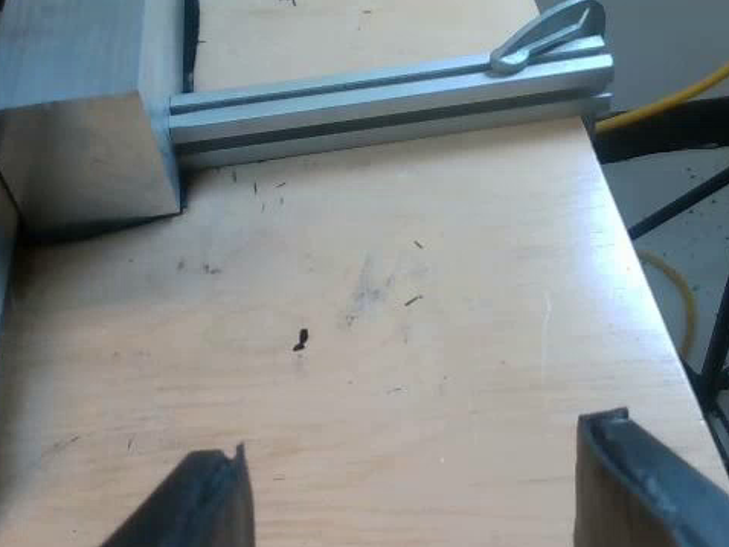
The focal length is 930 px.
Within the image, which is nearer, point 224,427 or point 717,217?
point 224,427

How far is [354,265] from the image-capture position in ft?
1.505

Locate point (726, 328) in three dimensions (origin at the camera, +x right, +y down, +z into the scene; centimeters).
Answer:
(41.7, 6.3, 106.8)

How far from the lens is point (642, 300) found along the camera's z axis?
42.6cm

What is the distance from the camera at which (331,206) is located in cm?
48.9

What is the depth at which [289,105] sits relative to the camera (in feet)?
1.641

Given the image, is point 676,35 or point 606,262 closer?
point 606,262

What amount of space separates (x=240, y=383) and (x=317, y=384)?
35 millimetres

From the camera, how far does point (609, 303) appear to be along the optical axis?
426 millimetres

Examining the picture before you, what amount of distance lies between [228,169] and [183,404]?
0.516ft

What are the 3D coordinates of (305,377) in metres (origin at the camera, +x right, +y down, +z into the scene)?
(-0.026, 0.046, 0.415)

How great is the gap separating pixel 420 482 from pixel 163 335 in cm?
14.5

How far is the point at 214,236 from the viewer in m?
0.482

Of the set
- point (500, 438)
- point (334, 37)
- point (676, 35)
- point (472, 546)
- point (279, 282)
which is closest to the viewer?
point (472, 546)

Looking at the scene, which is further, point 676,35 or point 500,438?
point 676,35

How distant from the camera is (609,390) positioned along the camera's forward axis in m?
0.393

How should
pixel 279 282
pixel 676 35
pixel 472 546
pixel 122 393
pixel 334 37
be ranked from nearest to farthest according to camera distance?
pixel 472 546 < pixel 122 393 < pixel 279 282 < pixel 334 37 < pixel 676 35

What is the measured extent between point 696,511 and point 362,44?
520mm

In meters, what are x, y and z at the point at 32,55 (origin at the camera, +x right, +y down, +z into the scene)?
(-0.163, -0.107, 0.467)

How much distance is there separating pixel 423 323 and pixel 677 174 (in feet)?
3.960

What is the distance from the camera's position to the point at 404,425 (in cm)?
39.1

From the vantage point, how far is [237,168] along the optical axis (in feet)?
1.699

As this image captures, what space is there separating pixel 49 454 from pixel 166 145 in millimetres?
170
